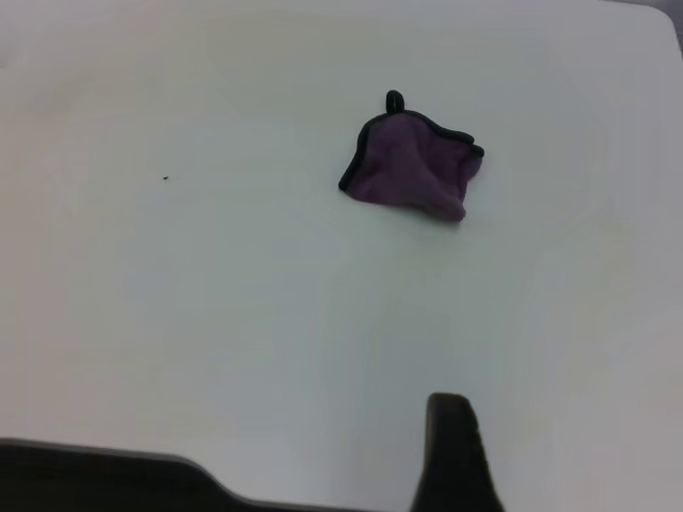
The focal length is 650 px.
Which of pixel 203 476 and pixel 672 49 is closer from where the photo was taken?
pixel 203 476

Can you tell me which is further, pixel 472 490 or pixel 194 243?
pixel 194 243

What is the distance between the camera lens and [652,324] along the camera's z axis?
0.54 metres

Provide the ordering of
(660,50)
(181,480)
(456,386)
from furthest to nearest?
(660,50)
(456,386)
(181,480)

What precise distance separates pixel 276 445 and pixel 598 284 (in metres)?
0.30

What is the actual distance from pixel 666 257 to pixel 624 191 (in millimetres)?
75

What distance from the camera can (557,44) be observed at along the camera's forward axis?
2.359 feet

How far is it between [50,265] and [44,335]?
0.211 feet

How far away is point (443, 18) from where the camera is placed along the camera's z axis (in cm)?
73.3

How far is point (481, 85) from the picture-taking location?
0.68 metres

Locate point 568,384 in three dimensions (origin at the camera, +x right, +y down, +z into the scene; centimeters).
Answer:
(18.0, 9.6, 50.8)

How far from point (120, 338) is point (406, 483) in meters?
0.24

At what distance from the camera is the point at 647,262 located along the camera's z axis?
0.57m

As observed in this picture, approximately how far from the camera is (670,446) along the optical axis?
19.13 inches

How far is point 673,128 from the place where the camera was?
660 mm

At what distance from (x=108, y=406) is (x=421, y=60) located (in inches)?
18.30

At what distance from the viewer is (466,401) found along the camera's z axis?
1.623 ft

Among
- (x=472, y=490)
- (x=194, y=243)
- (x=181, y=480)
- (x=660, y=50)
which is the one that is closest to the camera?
(x=472, y=490)

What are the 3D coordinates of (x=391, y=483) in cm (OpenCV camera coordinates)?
(3.9, 15.7, 46.1)

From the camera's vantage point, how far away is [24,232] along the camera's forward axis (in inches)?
21.88

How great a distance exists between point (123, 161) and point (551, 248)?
395mm

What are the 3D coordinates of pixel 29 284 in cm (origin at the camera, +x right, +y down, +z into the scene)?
(-24.8, 1.8, 53.0)

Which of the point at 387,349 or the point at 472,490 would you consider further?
the point at 387,349
